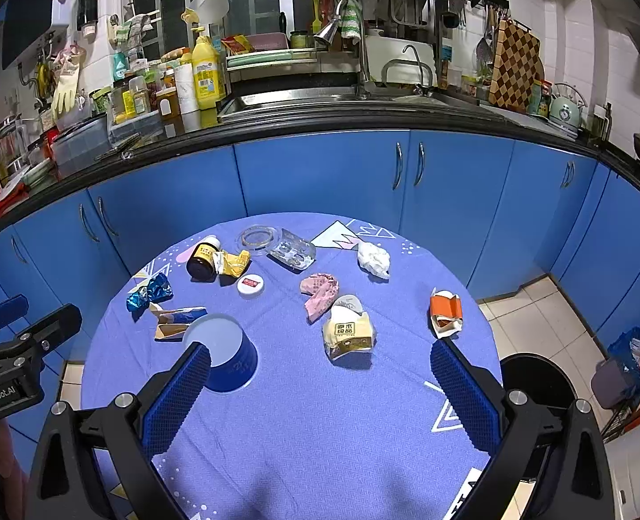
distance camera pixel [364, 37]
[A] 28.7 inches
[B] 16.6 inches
[A]
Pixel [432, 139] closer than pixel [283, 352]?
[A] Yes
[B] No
[B]
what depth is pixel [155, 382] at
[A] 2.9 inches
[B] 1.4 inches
[A]
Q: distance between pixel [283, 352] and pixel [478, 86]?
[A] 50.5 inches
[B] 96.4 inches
[A]
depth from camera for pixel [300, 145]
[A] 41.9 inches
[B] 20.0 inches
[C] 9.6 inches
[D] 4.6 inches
[B]
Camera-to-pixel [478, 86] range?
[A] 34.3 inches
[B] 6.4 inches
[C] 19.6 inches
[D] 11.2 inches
[A]
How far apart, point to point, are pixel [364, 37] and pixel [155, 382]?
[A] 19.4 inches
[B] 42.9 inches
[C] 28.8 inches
[B]
